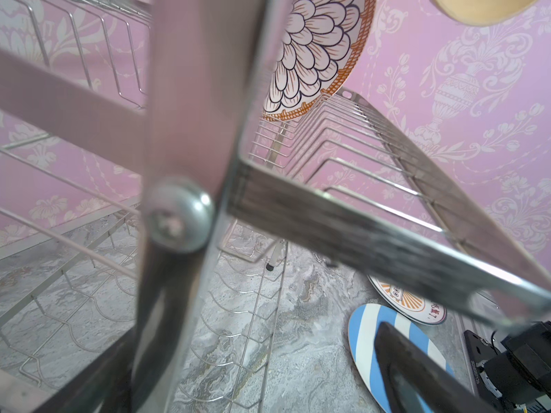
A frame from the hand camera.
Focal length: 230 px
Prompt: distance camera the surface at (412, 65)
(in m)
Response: It's 0.600 m away.

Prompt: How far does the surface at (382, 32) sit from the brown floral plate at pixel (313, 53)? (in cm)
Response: Straight line: 49.9 cm.

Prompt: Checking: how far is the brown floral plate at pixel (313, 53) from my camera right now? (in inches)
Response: Around 9.7 in.

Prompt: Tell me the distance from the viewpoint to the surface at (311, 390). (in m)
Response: I'd say 0.335 m.

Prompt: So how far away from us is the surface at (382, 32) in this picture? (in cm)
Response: Looks like 60.1 cm.

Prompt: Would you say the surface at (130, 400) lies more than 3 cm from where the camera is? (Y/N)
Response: Y

